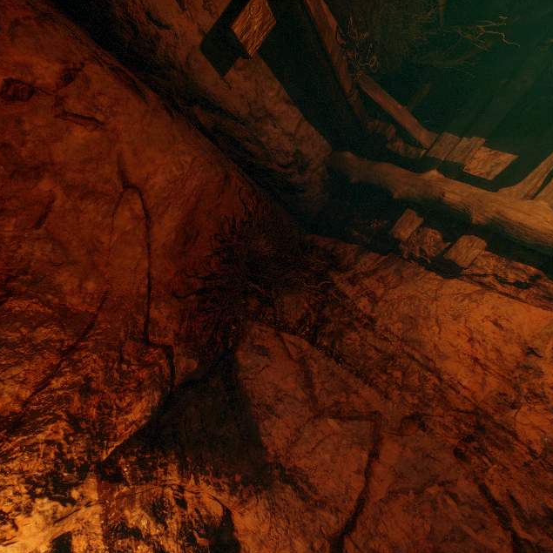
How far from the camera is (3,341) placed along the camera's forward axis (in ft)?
7.05

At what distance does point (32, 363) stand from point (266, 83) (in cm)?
359

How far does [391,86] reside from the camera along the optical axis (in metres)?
4.09

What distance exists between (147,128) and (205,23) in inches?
43.8

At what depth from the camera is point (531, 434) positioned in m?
2.40

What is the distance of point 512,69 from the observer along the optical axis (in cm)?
331

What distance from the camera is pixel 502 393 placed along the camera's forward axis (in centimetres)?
257

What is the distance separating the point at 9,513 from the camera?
7.87 ft

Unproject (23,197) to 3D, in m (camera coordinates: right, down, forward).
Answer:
(-1.92, -0.60, 2.11)

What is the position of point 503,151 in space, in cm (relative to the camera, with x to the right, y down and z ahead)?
(263, -145, 322)

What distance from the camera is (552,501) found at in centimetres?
228

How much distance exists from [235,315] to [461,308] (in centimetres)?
262

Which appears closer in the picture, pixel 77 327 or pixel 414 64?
pixel 77 327

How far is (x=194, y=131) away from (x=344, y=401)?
3.64 m

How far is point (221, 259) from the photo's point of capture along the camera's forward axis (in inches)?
139

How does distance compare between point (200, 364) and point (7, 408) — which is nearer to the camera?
point (7, 408)

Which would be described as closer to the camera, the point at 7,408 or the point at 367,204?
the point at 7,408

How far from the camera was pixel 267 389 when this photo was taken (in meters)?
3.86

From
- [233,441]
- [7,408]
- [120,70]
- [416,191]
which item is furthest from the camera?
[233,441]

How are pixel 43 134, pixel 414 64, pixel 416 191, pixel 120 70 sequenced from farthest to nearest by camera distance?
1. pixel 414 64
2. pixel 416 191
3. pixel 120 70
4. pixel 43 134

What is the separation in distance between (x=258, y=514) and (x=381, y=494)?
1.39 metres

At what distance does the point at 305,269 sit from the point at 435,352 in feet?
6.66

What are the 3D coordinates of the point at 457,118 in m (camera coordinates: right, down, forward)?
(2.25, -1.96, 3.47)
